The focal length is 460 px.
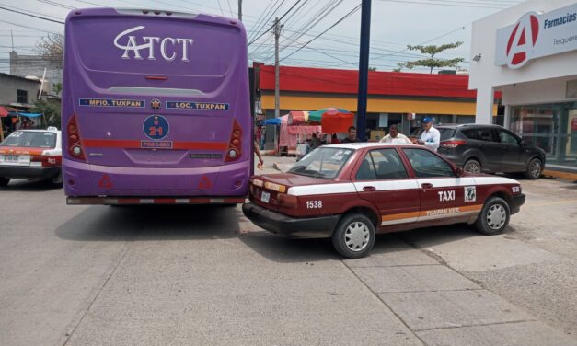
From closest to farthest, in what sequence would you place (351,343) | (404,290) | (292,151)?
1. (351,343)
2. (404,290)
3. (292,151)

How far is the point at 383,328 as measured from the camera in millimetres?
3951

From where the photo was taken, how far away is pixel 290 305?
14.4 ft

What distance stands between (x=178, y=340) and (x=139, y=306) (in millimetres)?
837

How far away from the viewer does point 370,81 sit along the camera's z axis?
33062 millimetres

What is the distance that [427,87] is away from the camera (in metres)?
34.0

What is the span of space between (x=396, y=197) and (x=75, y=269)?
13.6 ft

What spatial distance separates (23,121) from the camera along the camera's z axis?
3428 cm

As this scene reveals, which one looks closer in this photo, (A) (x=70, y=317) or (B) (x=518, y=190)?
(A) (x=70, y=317)

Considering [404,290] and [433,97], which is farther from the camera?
[433,97]

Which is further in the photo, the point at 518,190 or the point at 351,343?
the point at 518,190

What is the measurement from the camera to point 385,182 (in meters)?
6.22

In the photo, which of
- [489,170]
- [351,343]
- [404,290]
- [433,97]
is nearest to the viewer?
[351,343]

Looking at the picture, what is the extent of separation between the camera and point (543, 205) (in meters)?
9.86

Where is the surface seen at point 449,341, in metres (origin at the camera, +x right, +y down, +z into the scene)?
(1.31, 1.37, 3.73)

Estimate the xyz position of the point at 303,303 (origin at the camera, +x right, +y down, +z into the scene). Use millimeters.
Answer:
(144, 1269, 4473)

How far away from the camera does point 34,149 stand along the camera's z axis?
11562 millimetres

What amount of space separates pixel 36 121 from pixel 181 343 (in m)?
38.1

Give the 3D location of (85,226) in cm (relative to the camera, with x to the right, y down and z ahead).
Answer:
(-340, 90, 766)

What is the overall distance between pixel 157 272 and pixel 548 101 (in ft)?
49.3

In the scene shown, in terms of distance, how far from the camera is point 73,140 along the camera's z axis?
6.41 metres

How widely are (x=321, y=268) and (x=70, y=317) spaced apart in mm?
2795

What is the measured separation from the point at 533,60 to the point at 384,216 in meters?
11.4
